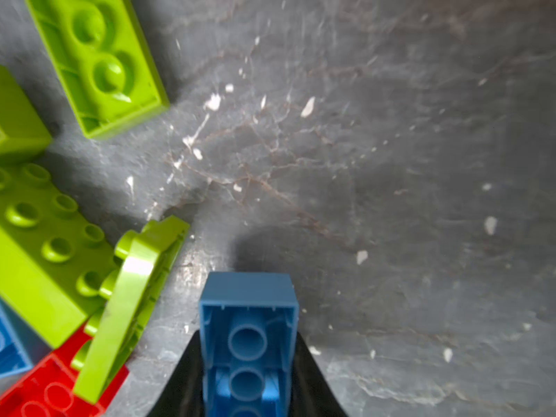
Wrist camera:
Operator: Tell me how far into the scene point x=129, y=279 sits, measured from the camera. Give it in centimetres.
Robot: 6.9cm
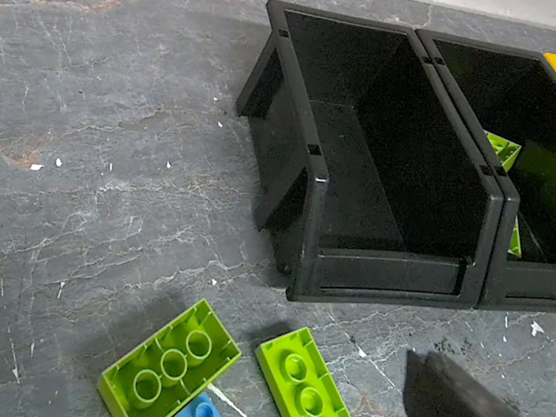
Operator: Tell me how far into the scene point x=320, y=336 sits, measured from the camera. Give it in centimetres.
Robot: 31.8cm
